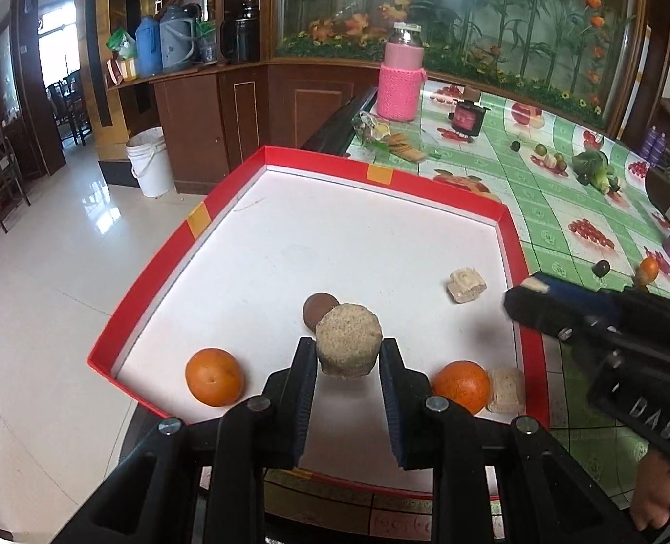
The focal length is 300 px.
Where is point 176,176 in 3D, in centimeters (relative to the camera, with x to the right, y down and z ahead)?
(-94.4, -56.1, 154.2)

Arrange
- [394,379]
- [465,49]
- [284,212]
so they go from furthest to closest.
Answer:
[465,49]
[284,212]
[394,379]

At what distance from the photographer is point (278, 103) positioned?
1297 millimetres

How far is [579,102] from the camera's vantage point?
3.095 feet

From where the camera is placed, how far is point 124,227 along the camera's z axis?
1.405 metres

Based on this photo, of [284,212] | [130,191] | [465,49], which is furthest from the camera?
[130,191]

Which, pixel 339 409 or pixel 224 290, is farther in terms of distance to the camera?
pixel 224 290

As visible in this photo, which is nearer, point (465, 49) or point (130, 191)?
point (465, 49)

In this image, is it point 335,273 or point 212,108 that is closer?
point 335,273

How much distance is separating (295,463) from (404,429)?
0.030 meters

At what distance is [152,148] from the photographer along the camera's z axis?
4.598ft

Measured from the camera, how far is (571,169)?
45.2 centimetres

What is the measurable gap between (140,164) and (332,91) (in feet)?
3.883

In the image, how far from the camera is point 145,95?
1407mm

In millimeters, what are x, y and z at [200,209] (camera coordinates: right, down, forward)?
(-105, -48, 215)

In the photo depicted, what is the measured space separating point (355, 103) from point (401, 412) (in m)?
0.618

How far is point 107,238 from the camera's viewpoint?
134.3cm

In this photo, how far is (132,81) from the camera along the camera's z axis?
3.667 feet

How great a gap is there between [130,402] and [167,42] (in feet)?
5.006

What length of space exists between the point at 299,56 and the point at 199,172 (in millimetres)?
818

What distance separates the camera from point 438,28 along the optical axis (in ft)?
3.122

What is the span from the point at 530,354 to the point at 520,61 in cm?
149.0

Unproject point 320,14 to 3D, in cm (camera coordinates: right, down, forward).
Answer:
(-8.3, -117.1, 99.9)
